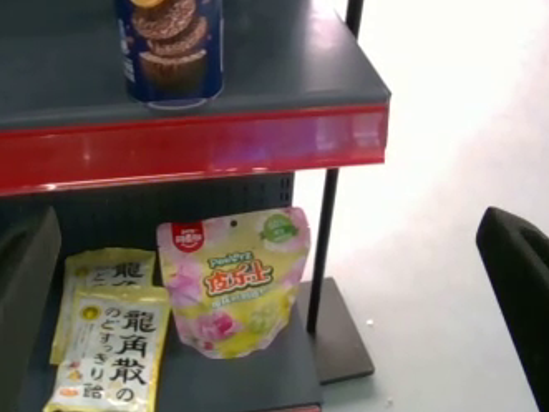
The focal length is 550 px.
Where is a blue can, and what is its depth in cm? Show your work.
Position in the image: (170, 22)
Edges: (120, 28), (223, 28)
Size in the image = 223 - 120 = 103 px
True size ~ 6.2 cm
Depth = focal length * true size / size in the image = 550 * 6.2 / 103 = 33.1 cm
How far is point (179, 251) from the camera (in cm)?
60.7
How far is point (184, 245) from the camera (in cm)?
60.5
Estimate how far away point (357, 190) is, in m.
1.74
